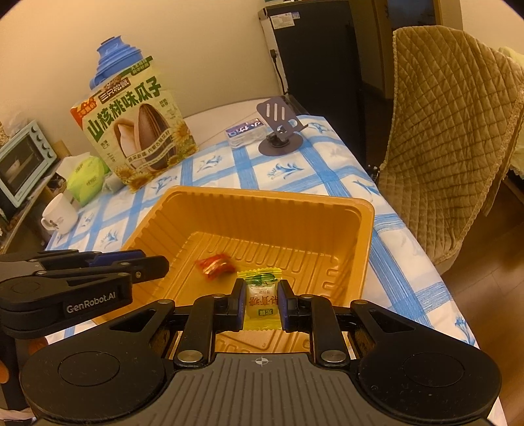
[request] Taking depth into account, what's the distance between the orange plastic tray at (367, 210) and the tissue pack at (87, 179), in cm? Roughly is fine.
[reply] around 68 cm
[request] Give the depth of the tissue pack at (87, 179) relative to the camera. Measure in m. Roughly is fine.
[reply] around 0.55 m
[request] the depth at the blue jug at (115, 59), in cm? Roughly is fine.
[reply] around 39 cm
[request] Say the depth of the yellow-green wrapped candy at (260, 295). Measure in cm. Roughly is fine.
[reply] around 13 cm
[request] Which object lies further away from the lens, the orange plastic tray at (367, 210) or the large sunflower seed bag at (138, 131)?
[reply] the large sunflower seed bag
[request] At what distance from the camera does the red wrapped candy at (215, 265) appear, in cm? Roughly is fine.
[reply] around 28 cm
